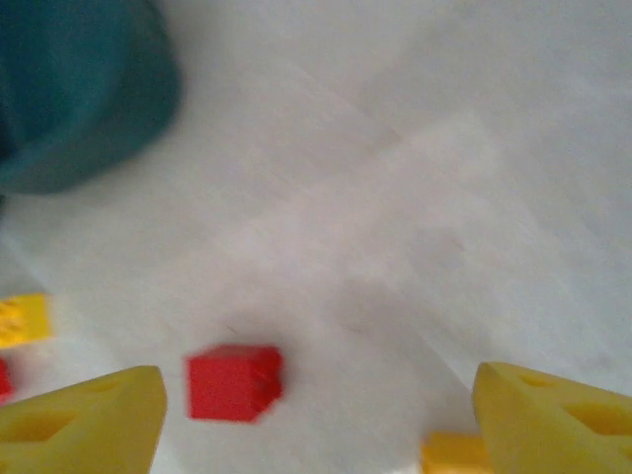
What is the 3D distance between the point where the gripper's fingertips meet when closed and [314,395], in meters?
0.129

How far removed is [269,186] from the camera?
22.2cm

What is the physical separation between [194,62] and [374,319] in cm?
18.8

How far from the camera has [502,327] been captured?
0.610ft

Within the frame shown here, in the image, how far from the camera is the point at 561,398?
7.0 cm

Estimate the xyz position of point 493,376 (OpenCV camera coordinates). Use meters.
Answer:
(0.040, 0.030, 0.084)

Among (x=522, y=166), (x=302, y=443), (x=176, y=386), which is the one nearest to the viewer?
(x=522, y=166)

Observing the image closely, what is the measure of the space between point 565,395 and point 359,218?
143 mm

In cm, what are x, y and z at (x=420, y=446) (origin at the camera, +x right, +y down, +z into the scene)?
(5.5, 10.5, 19.5)

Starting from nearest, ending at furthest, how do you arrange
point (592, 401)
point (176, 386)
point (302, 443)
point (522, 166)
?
point (592, 401) → point (522, 166) → point (302, 443) → point (176, 386)

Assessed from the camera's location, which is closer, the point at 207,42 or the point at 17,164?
the point at 17,164

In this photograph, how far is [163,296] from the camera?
0.240 metres

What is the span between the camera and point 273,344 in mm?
219

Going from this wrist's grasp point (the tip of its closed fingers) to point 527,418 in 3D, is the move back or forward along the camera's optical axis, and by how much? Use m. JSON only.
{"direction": "back", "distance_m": 0.022}

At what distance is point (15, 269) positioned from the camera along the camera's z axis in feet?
0.906

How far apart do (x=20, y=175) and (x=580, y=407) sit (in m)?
0.247

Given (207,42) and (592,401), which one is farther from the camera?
(207,42)

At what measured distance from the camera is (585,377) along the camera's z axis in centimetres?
17.5

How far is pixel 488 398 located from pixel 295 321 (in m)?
0.138

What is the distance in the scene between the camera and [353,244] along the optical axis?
20.8 cm

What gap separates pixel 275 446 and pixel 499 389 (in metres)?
0.171

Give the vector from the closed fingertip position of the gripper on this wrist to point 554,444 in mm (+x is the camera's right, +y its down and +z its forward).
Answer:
(39, -1, -29)

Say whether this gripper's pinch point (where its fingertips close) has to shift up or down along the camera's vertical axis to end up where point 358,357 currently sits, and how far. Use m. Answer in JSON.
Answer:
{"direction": "down", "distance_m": 0.028}

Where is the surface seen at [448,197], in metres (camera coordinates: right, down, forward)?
(0.069, -0.021, 0.195)

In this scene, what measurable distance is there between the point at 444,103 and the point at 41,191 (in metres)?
0.242

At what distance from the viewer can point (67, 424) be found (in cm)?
6.5

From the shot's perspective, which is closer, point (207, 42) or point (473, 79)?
point (473, 79)
